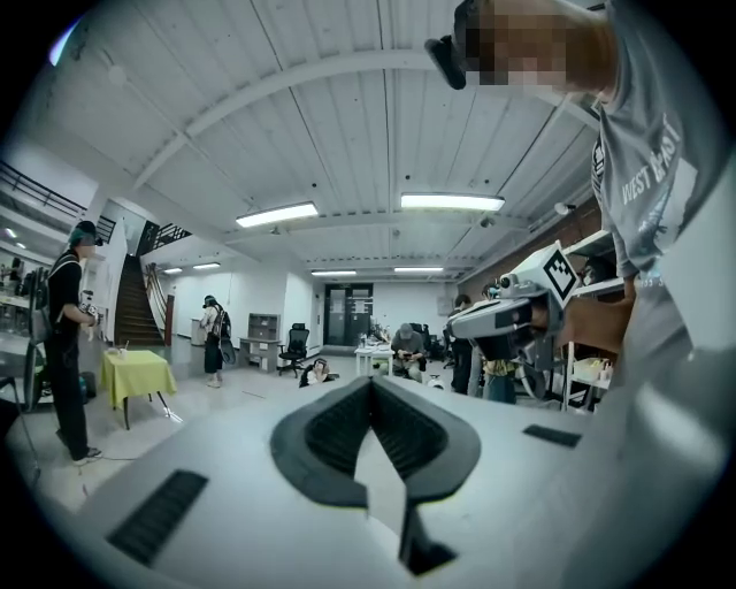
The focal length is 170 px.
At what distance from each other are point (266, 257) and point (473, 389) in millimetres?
5079

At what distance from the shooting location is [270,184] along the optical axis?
1811 millimetres

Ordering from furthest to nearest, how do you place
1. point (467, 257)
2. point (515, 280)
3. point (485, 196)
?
point (467, 257) > point (485, 196) > point (515, 280)

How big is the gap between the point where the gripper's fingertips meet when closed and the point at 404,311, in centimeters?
495.4

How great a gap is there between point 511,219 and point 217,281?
6.99 meters

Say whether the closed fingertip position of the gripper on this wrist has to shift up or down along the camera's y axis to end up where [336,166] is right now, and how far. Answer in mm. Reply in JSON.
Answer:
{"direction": "up", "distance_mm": 1499}

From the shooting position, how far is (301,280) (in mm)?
4519

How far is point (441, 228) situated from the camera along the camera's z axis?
3025mm

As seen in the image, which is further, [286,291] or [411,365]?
[286,291]

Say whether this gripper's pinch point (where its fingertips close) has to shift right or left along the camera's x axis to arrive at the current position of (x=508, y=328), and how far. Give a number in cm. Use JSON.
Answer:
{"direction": "right", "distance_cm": 15.3}

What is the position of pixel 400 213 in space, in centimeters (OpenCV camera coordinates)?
(46.1, -128.8, 251.8)

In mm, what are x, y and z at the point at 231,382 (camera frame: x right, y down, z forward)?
(-2425, 1499, 2381)

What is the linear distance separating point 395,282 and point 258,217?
3919 millimetres

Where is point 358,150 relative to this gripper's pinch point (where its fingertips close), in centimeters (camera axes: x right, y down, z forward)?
(-13.5, -153.1, 133.8)

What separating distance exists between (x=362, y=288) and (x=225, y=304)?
12.633 feet

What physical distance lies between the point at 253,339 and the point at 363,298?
3046 mm

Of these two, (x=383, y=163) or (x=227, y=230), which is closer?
(x=383, y=163)

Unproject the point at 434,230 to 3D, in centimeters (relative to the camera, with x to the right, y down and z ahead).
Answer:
(121.3, -127.0, 312.0)

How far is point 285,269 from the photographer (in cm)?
393.2

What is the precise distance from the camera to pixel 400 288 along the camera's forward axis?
16.624ft

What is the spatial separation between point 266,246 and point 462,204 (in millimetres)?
3976

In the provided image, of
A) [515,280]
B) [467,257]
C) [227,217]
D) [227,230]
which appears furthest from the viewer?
[467,257]

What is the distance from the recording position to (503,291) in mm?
226

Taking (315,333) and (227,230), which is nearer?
(227,230)

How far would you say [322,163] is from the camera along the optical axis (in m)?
1.60

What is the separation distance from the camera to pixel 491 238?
10.679 ft

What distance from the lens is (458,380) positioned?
2.37 meters
